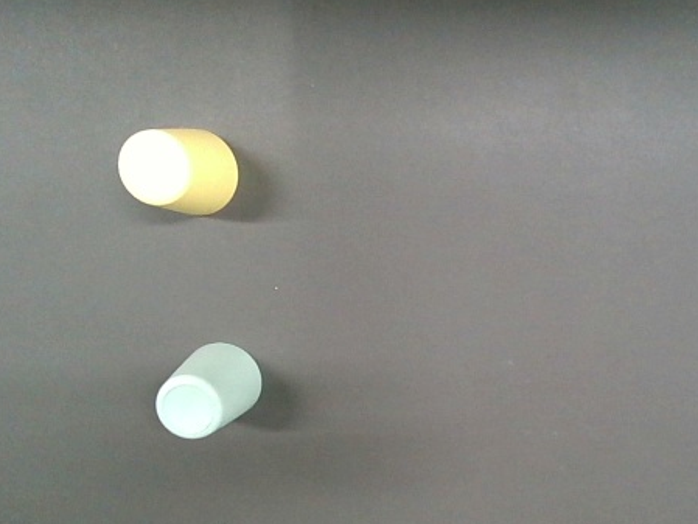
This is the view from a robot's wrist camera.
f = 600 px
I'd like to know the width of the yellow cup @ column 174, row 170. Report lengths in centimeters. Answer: 6.3 centimetres
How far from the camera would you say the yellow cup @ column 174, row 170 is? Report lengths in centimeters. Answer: 45.8 centimetres
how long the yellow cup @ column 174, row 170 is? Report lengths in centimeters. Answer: 9.9 centimetres
